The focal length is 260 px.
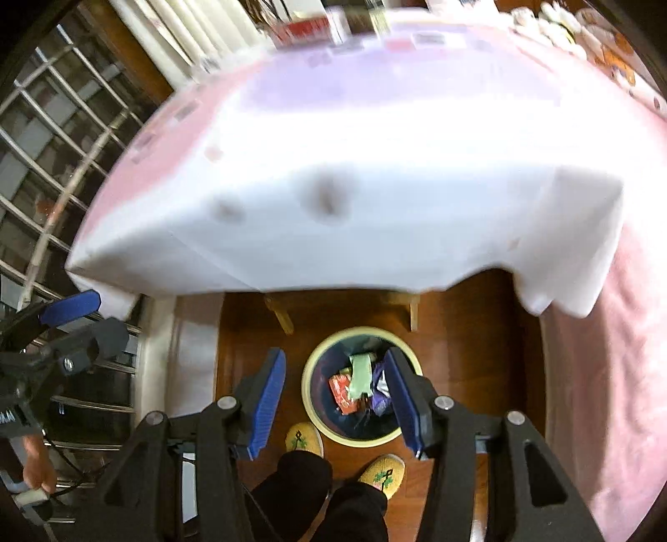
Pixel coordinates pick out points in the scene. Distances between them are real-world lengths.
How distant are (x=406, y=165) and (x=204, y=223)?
0.127 meters

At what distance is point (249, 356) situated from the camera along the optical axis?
0.803 metres

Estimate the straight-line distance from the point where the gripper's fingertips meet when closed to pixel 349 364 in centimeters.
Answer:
50.6

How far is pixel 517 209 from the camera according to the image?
11.8 cm

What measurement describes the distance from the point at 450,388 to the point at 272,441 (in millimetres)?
561

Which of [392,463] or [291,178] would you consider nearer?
[291,178]

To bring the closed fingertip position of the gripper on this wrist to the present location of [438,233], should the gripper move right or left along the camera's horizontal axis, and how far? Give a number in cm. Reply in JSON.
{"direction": "right", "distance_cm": 6.4}

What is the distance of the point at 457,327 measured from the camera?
2.180ft

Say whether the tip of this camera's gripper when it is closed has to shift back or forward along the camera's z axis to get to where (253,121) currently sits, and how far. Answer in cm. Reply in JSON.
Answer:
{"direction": "forward", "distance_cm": 2.9}

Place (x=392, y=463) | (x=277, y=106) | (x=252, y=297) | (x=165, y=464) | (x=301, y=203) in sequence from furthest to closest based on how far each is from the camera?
(x=252, y=297) → (x=392, y=463) → (x=277, y=106) → (x=301, y=203) → (x=165, y=464)

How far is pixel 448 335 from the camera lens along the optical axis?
2.179ft

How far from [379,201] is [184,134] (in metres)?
0.233

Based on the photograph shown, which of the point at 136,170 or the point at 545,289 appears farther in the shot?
the point at 136,170

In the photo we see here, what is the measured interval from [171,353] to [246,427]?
25.70 inches

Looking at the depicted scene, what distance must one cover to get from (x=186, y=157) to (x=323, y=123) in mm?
129

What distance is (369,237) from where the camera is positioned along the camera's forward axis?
158mm

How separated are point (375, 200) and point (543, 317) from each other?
1.497 ft

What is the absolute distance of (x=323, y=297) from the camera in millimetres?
650

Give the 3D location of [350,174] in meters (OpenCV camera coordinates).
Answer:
(0.008, -0.055, 0.116)

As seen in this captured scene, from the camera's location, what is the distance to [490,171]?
3.96 inches

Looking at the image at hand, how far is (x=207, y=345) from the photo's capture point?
72.8 centimetres

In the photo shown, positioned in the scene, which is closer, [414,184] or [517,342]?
[414,184]

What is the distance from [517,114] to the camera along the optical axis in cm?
9.6

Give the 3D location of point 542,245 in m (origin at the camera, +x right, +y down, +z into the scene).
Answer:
(0.161, -0.031, 0.146)

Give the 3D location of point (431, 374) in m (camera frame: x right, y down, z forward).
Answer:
(0.268, 0.243, 0.639)

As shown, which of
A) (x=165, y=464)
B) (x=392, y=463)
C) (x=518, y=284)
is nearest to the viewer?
(x=165, y=464)

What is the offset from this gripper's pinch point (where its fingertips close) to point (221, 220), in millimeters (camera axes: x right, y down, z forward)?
(-72, -78, 17)
